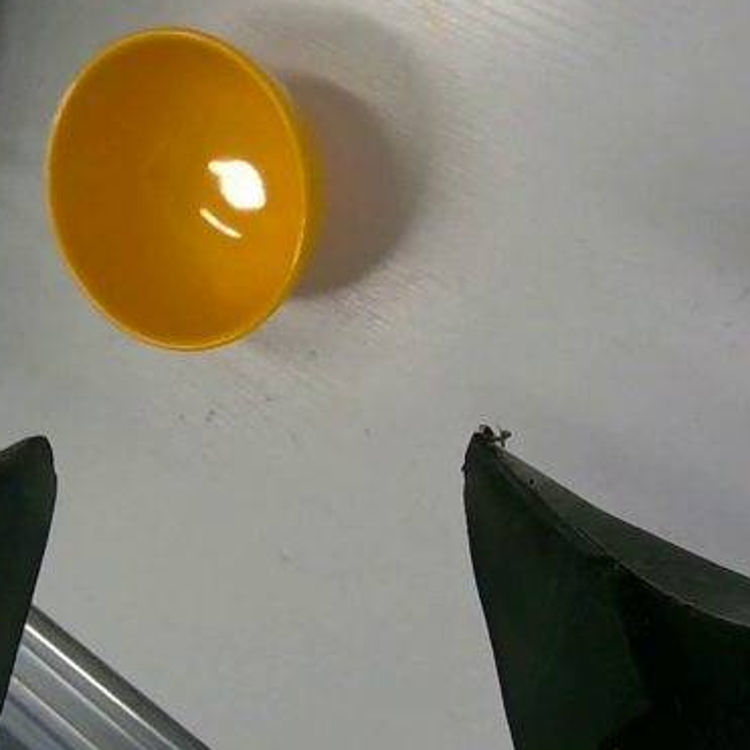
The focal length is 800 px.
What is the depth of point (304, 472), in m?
0.352
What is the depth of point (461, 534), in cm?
32.4
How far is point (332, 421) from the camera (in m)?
0.338
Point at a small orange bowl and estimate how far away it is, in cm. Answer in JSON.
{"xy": [182, 170], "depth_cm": 31.7}
